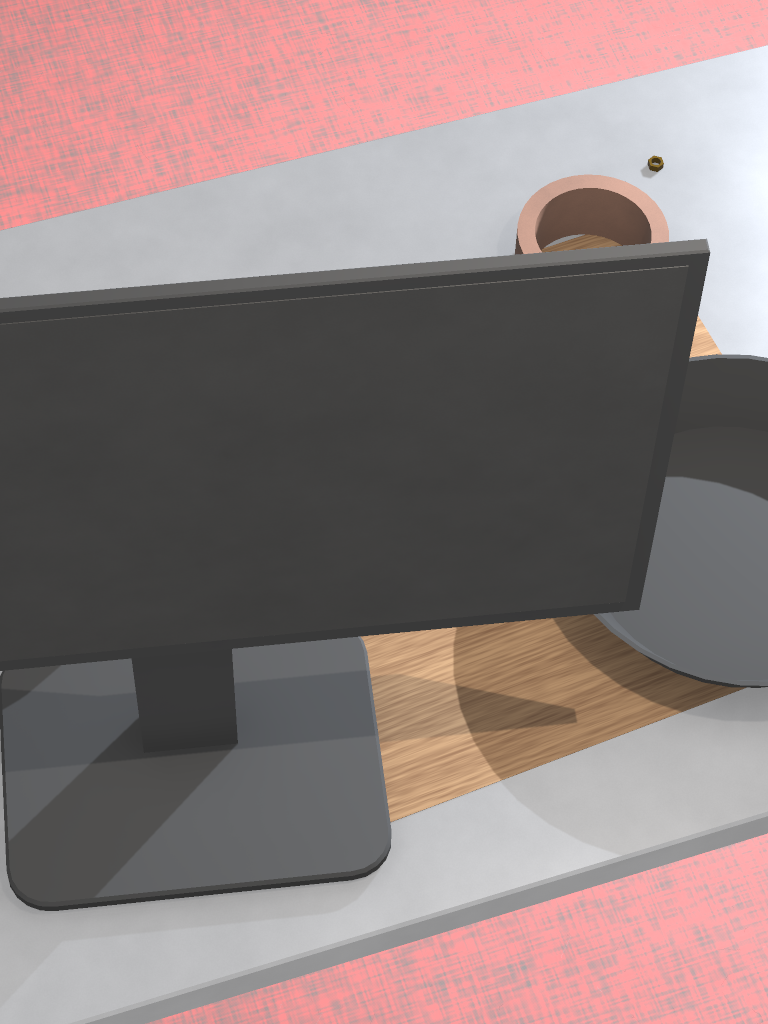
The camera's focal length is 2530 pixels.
In this image, the depth of the monitor at (295, 527) is roughly one hundred twenty-eight centimetres.
From the camera, pixel (602, 828) is more distant than pixel (48, 527) by twenty-two centimetres.
As the crow flies, the monitor at (295, 527) to pixel (323, 650) is twenty-five centimetres.
The straight-line distance between pixel (48, 527) and pixel (188, 854) is twenty-seven centimetres.
The camera is separated from pixel (323, 650) by one hundred fifty-two centimetres.
Of the two, pixel (5, 218) and pixel (699, 411), the farther is pixel (5, 218).
The distance from the camera to pixel (188, 854) comes out to one hundred forty-four centimetres.
